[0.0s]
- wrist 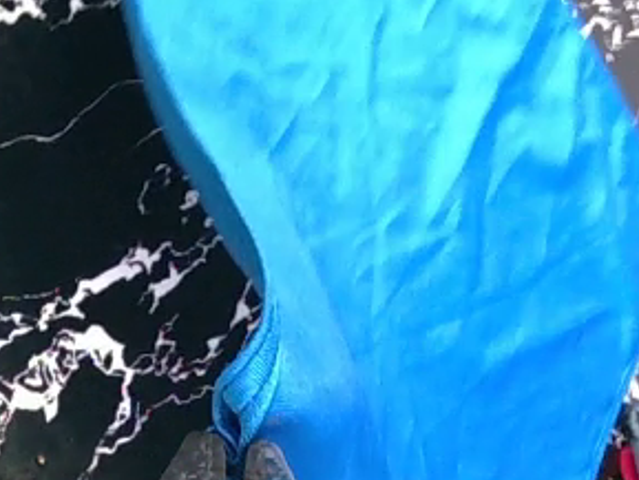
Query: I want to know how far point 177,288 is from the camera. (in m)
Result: 0.362
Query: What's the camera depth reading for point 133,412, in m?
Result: 0.348
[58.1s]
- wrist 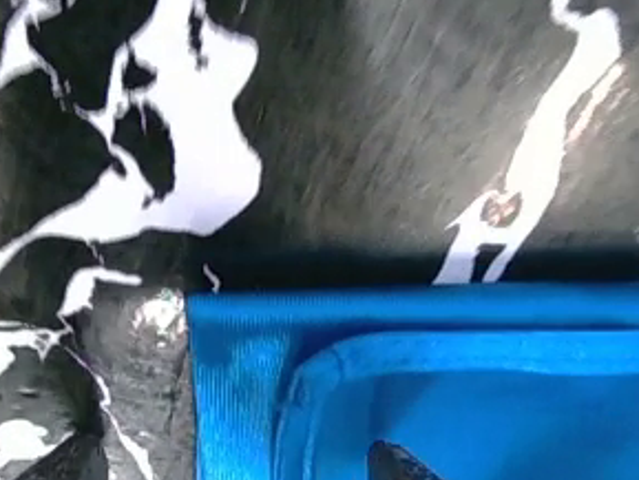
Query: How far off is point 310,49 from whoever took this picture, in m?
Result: 0.122
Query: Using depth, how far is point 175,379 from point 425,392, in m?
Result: 0.044
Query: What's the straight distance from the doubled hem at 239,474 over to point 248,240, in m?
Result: 0.044
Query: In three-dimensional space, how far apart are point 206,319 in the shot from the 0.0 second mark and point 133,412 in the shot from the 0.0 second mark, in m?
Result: 0.052
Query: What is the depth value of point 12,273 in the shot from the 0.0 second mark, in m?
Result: 0.312
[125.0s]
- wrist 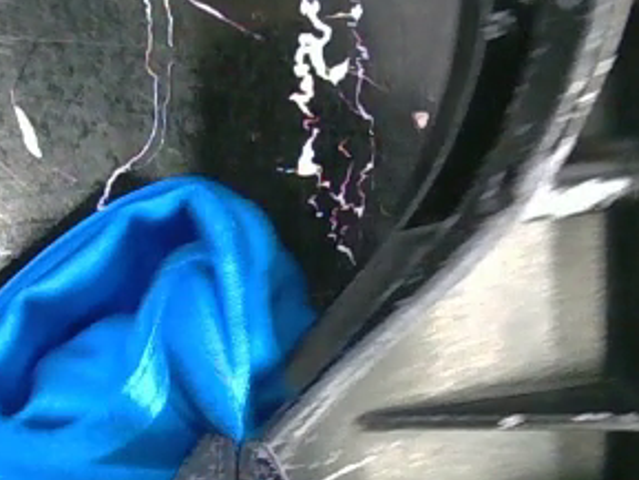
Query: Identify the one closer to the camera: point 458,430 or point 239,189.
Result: point 458,430
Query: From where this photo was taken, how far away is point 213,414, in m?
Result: 0.144
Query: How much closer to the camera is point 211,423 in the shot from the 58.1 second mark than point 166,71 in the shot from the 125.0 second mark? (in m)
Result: 0.045
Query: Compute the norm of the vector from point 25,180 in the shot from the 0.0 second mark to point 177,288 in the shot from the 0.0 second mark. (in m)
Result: 0.079
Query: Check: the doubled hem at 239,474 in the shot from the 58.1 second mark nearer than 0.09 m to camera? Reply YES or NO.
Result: NO
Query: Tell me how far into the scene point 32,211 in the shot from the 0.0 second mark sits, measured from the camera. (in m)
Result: 0.317
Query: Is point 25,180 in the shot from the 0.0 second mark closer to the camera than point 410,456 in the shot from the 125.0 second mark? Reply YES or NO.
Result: NO
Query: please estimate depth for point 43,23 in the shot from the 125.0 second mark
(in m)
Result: 0.172
